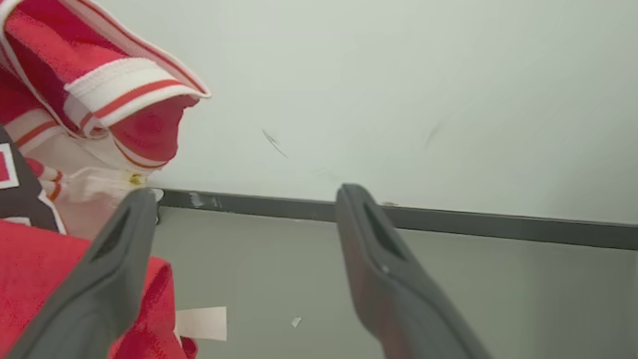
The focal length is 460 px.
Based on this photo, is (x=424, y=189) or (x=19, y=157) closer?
(x=19, y=157)

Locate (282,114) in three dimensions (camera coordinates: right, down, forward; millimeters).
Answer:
(-61, -109, 773)

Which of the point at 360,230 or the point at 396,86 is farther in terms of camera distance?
the point at 396,86

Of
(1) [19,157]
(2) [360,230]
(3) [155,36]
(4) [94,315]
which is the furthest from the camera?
(3) [155,36]

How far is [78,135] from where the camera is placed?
0.575ft

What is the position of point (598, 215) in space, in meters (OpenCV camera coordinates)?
(0.391, 0.051, 0.741)

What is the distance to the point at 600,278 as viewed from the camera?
73.3 cm

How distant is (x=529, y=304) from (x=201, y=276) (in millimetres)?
503

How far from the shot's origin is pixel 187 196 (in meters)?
0.953

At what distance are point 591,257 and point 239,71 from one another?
60.1 centimetres

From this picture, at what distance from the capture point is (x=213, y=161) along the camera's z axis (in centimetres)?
87.8

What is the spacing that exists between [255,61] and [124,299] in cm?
67.9

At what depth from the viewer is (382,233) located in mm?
98

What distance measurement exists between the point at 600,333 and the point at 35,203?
0.706m

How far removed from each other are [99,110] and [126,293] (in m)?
0.092

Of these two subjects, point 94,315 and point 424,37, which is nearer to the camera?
point 94,315

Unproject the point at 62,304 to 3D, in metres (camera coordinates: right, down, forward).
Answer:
(-0.043, 0.022, 0.071)

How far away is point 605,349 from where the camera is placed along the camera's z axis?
639 millimetres

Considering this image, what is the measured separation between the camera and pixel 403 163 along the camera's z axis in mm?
772

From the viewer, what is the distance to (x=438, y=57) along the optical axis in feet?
2.148

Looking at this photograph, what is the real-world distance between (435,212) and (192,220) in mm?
464

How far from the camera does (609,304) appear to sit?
69.3 centimetres

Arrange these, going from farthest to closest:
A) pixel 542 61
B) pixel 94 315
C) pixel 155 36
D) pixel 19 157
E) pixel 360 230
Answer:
pixel 155 36, pixel 542 61, pixel 19 157, pixel 360 230, pixel 94 315
